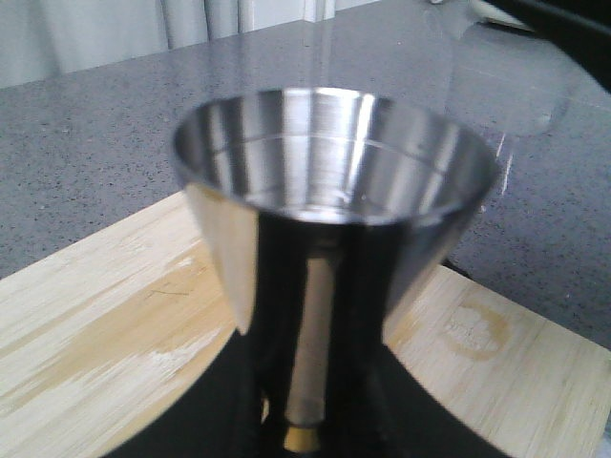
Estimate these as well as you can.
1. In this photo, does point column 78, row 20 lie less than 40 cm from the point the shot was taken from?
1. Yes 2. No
2.
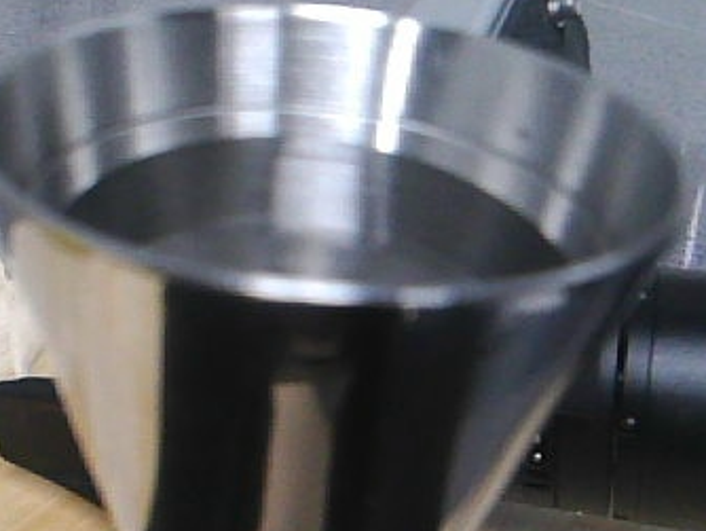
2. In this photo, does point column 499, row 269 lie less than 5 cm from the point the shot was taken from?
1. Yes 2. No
2.
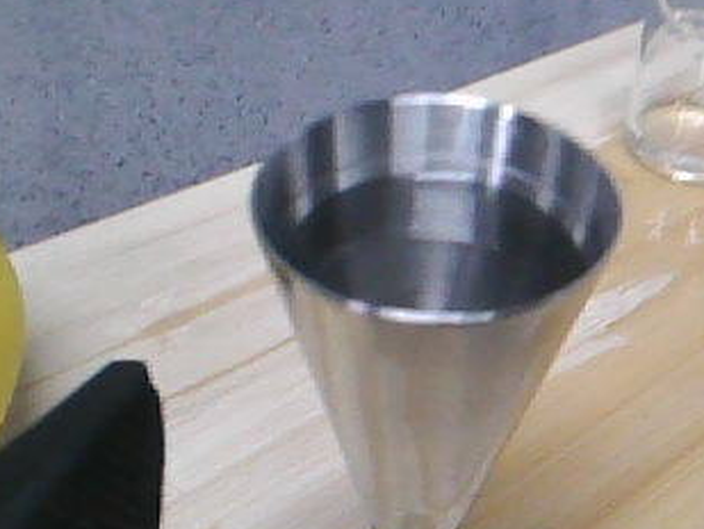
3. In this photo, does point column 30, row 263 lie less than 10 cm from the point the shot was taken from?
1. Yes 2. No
2.
